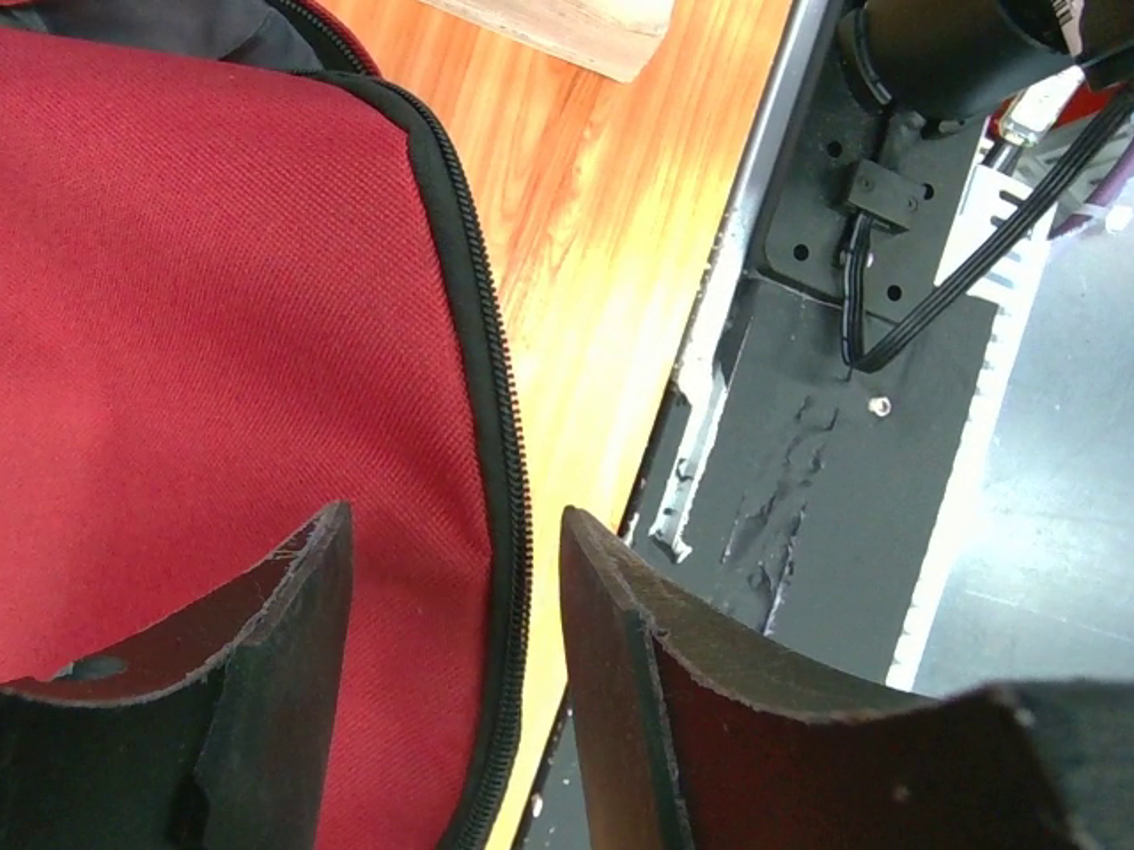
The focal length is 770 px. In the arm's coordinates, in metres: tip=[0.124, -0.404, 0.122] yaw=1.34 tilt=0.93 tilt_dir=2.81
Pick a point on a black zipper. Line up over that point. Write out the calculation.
Black zipper: pixel (504, 408)
Going straight down, the gripper lands at: (452, 519)
Offset right in the image ≈ 0.008 m
Offset up in the image ≈ 0.021 m
Image right, in the arm's axes = (cos(yaw), sin(yaw)) = (cos(1.34), sin(1.34)) = (0.229, 0.973)
Image up, in the arm's axes = (-sin(yaw), cos(yaw)) = (-0.973, 0.229)
Move = offset right × image right + offset up × image up = 0.008 × (0.229, 0.973) + 0.021 × (-0.973, 0.229) = (-0.019, 0.013) m
Goal = tip + move = (0.124, -0.404) + (-0.019, 0.013) = (0.105, -0.391) m
Distance to move = √((-0.019)² + 0.013²) = 0.023 m
Lined up before the move (within 0.02 m)? 0.023 ≥ 0.02, so no
